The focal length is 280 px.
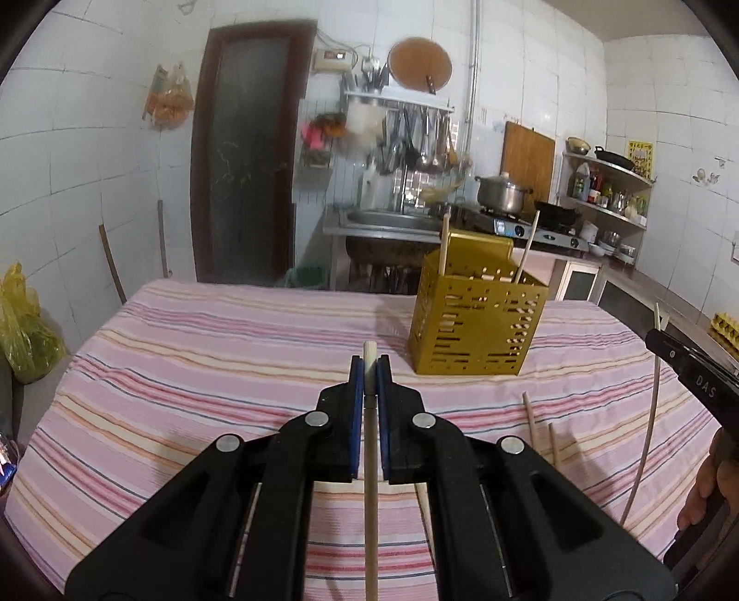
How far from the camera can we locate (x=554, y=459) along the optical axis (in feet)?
0.70

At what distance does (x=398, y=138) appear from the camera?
1.29 m

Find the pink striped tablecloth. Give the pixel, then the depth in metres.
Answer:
(208,352), 0.312 metres

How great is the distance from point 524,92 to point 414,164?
3.363 feet

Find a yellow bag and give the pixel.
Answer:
(23, 333)

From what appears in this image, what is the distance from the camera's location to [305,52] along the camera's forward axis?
1116 mm

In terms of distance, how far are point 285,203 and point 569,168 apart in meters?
1.97

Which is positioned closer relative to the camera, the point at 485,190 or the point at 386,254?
the point at 386,254

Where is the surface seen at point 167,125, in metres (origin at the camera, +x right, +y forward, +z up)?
(-1.195, 1.141, 1.000)

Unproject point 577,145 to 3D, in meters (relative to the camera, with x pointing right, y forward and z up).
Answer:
(1.451, 1.389, 1.039)

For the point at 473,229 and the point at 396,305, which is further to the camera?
the point at 473,229

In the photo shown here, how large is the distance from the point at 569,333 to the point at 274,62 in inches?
69.89

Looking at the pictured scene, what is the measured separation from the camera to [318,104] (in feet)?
4.16

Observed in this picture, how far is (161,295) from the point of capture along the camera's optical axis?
0.41m

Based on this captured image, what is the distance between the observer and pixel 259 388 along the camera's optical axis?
27.8cm

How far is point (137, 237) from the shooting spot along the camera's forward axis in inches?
46.03

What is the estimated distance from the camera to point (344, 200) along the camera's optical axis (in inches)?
59.81

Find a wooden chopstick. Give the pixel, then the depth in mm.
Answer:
(370, 463), 108 mm

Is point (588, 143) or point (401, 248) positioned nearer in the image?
point (401, 248)

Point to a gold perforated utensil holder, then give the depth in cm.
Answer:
(476, 319), 31.1 cm

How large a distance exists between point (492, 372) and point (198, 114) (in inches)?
71.75
